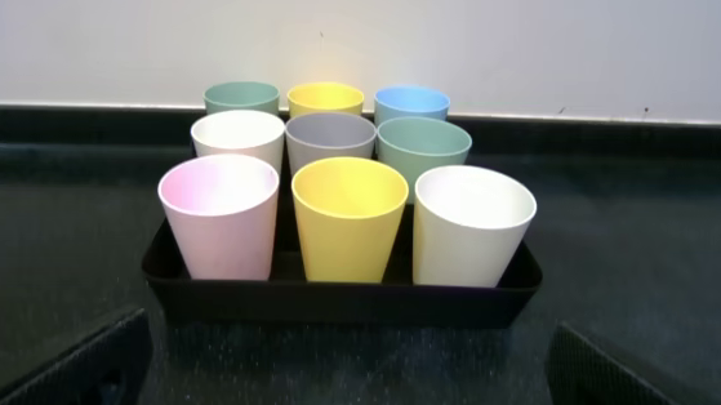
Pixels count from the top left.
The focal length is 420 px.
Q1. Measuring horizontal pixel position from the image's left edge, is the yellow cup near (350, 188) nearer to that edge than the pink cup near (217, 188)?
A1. no

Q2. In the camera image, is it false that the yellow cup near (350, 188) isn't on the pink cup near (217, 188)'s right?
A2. yes

